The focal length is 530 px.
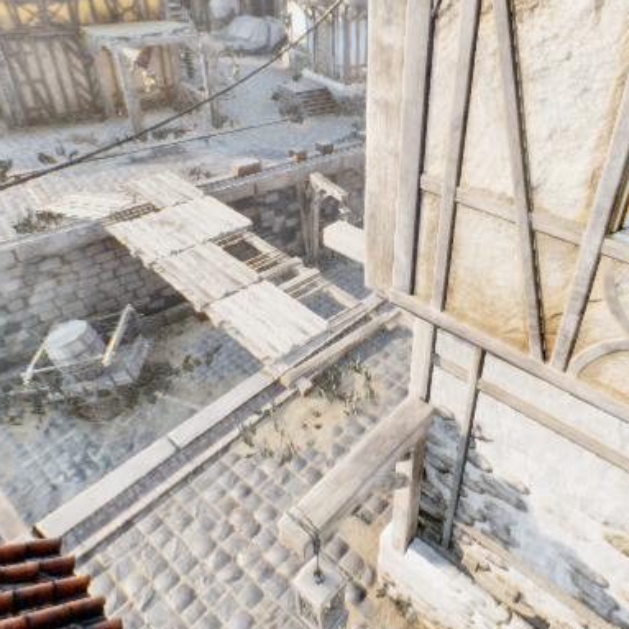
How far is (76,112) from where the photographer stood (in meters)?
19.9

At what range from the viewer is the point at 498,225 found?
9.73ft

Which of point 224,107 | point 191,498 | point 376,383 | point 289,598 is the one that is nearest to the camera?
point 289,598

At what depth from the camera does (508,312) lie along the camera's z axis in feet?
10.6

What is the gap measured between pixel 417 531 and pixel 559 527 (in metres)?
1.81

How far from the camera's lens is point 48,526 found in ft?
23.5

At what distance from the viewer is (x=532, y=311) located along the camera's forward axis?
304cm

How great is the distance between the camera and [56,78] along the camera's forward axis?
62.3 ft

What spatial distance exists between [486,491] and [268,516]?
3.44 metres

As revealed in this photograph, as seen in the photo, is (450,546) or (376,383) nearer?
(450,546)

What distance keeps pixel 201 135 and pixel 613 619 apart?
1770 centimetres

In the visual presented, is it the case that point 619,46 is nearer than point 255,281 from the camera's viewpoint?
Yes

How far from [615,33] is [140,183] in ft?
46.8

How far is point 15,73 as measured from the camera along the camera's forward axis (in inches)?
720

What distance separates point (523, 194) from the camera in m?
2.72

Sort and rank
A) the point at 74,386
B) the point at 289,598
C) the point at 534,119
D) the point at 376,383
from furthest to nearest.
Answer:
1. the point at 74,386
2. the point at 376,383
3. the point at 289,598
4. the point at 534,119

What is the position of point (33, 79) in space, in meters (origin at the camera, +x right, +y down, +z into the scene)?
(-9.37, -8.06, 18.66)

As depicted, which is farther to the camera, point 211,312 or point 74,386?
point 74,386

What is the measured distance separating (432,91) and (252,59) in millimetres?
28274

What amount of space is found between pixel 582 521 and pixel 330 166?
14133 mm

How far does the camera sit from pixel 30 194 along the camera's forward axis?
14965 millimetres

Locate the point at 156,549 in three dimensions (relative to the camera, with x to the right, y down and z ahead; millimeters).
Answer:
(-1804, 2752, 6966)

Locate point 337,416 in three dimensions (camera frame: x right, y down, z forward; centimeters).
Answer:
(41, 153, 834)
